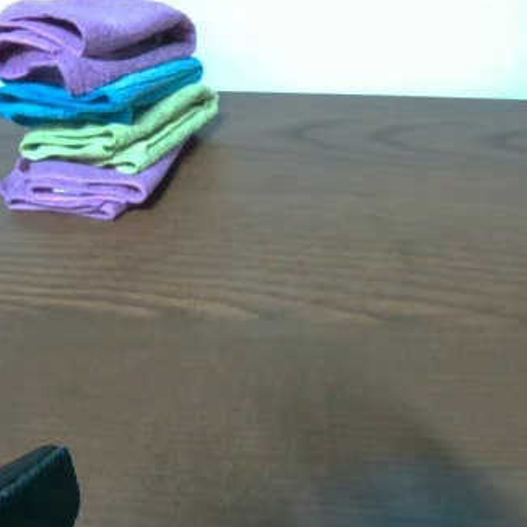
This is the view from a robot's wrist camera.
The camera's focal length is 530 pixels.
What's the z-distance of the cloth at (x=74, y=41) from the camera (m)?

0.363

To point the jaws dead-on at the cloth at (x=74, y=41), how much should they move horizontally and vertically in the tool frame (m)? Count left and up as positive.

[0.167, 0.066]

